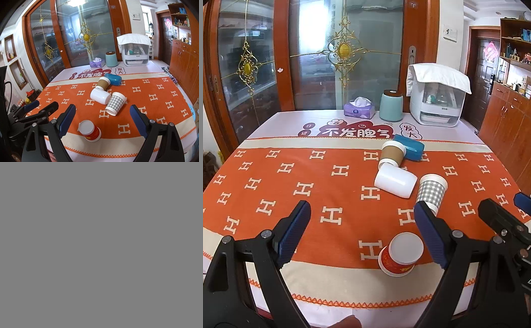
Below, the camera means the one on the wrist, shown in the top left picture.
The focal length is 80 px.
Seen from the camera, the brown cup at <103, 82> lies at a depth of 447 millimeters.
The estimated distance from the teal canister at <111, 59> to the brown cup at <103, 82> is 340 millimeters.
The span of the teal canister at <111, 59> from edge to edge is 112 millimeters.
A straight line from the grey checked cup at <115, 103> to the red paper cup at <90, 130> would be 152 millimeters long.
